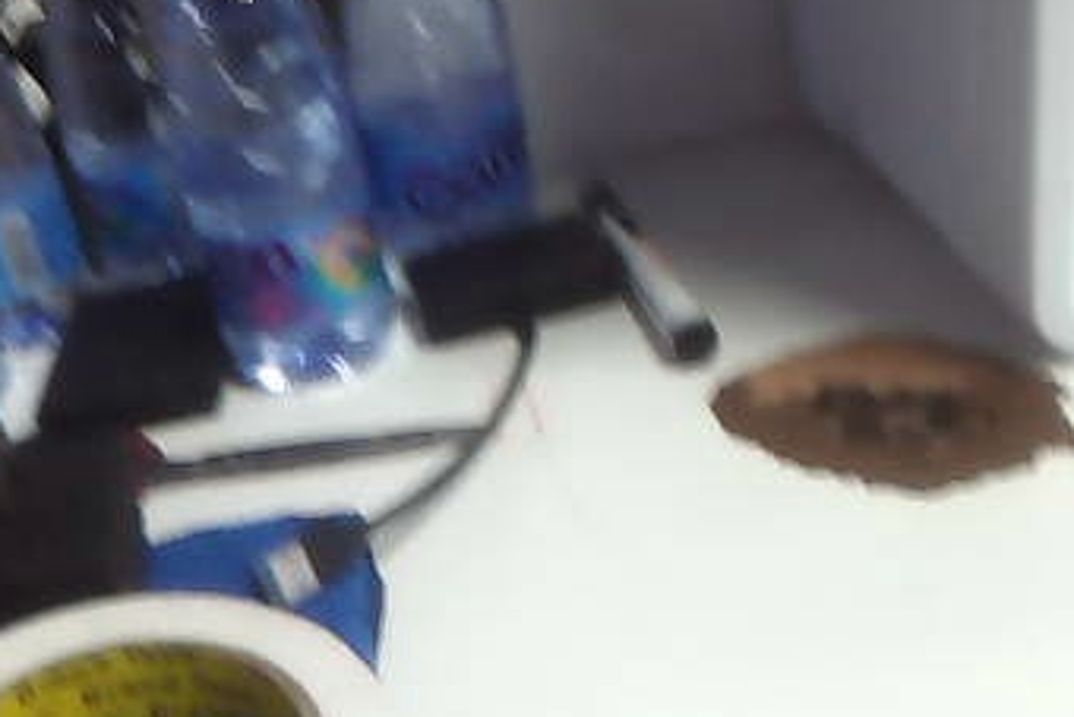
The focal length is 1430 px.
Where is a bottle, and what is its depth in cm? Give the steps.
Position in the image: (428, 33)
Endpoints: (348, 45), (500, 16)
Size in the image = sqrt((500 - 348)^2 + (45 - 16)^2) = 155 px
True size ≈ 6.3 cm
Distance from the camera = focal length * true size / size in the image = 1430 * 6.3 / 155 = 58.1 cm
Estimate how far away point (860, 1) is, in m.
0.548
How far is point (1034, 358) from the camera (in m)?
0.436
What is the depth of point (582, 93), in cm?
67.0
